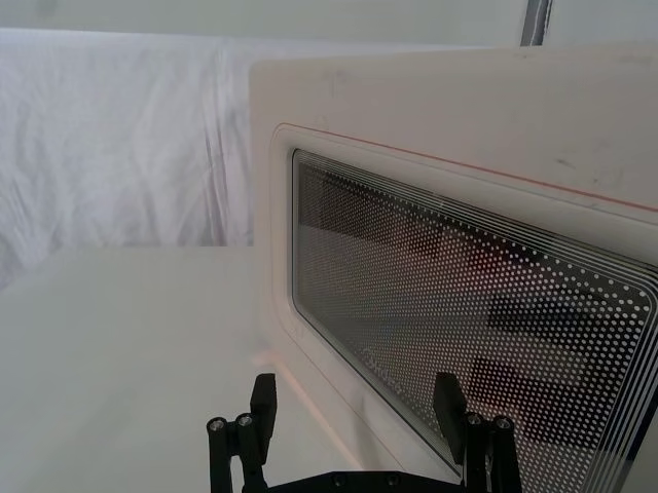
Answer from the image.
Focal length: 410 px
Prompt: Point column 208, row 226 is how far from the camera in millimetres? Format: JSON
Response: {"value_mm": 693}

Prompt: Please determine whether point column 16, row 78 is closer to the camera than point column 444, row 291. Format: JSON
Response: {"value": false}

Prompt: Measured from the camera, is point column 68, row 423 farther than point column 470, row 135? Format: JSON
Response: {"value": true}

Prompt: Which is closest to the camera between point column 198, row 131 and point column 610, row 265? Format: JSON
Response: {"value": "point column 610, row 265"}

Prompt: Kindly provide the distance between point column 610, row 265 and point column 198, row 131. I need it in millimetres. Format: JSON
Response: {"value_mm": 608}

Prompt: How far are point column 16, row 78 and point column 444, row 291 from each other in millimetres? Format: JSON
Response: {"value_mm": 702}

